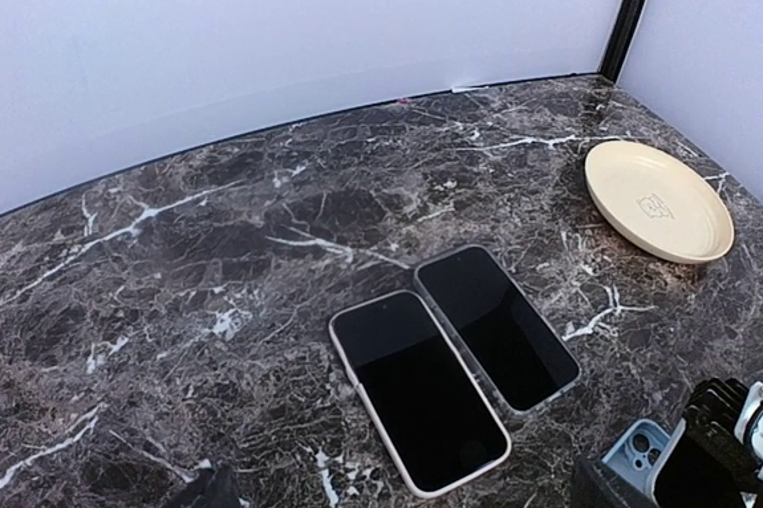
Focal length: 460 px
Give the along-axis distance from the fingertip plane to the phone near column 437, row 422. Tell me briefly.
Answer:
Looks like 153 millimetres.
Left/right offset of the phone near column 437, row 422 with respect to the end effector? Tell me briefly.
Answer:
24 millimetres right to line up with the phone near column 437, row 422.
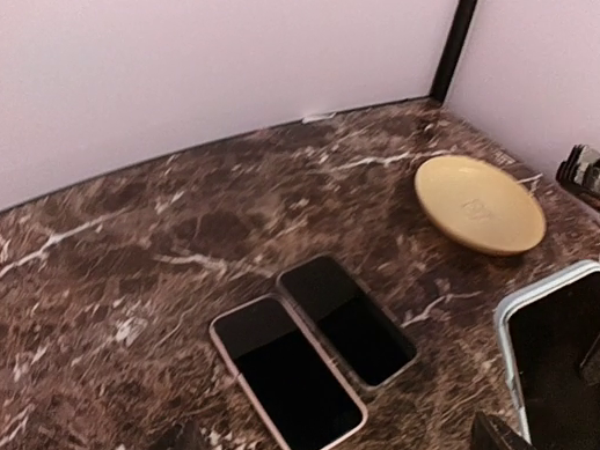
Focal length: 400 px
Give the along-axis distance from the fingertip plane to the phone near column 308, row 405. Tell me briefly.
Answer:
Looks like 157 millimetres.
Left/right offset of the phone near column 308, row 405 with respect to the end effector? Tell me briefly.
Answer:
20 millimetres left to line up with the phone near column 308, row 405.
